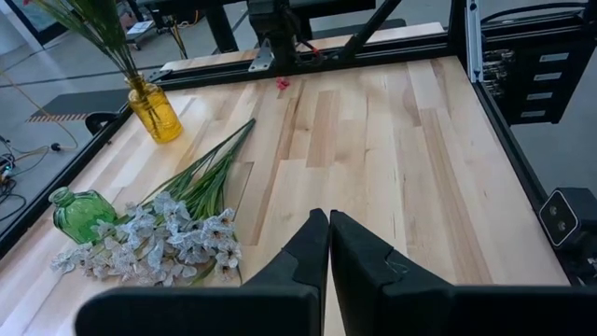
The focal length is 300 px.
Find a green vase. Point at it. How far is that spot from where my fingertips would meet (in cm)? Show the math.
Where the fingertips would meet: pixel (329, 223), depth: about 11.0 cm
Green vase: pixel (84, 208), depth: about 41.8 cm
Forward = object depth - fingertip depth = 41.8 - 11.0 = 30.8 cm
Right of the fingertips: about -31.3 cm
Down from the fingertips: about 3.4 cm
Distance = sqrt(forward^2 + right^2 + down^2) = sqrt(30.8^2 + (-31.3)^2 + 3.4^2) = 44.0 cm
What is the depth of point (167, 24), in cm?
105.4
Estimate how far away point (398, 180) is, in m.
0.405
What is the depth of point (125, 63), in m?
0.495
